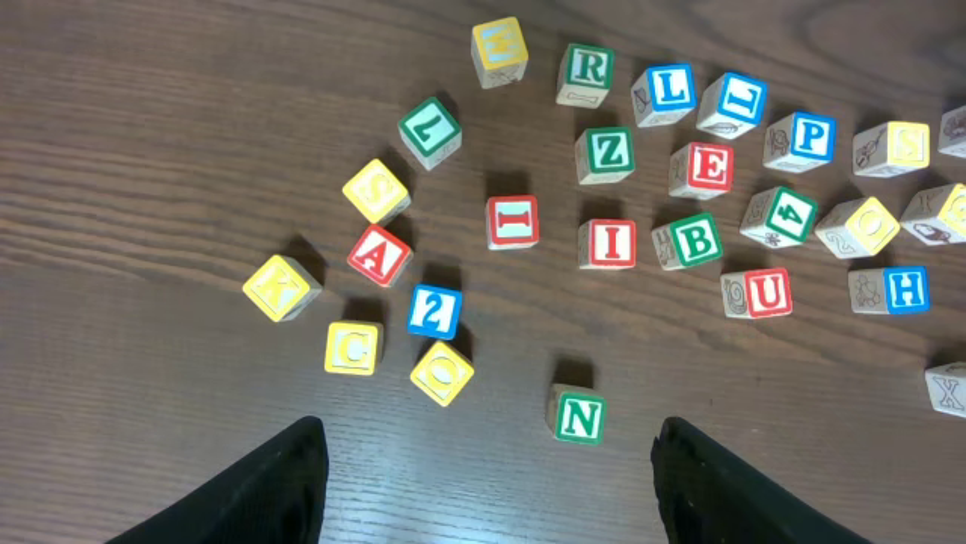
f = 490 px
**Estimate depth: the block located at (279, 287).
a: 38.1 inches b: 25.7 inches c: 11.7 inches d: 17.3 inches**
c

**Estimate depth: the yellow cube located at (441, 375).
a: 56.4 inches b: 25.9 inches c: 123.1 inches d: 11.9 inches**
d

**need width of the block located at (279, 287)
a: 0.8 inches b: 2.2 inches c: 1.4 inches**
c

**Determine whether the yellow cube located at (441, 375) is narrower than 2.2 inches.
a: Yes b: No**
a

